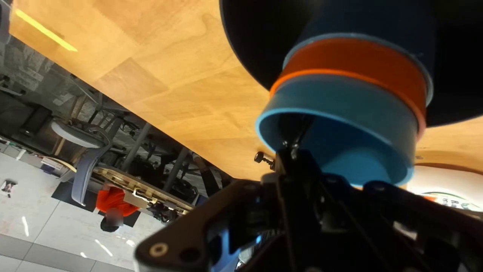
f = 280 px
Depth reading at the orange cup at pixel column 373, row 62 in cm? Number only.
12.4

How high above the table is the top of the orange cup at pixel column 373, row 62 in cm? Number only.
10.7

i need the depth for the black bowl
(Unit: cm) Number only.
20.3

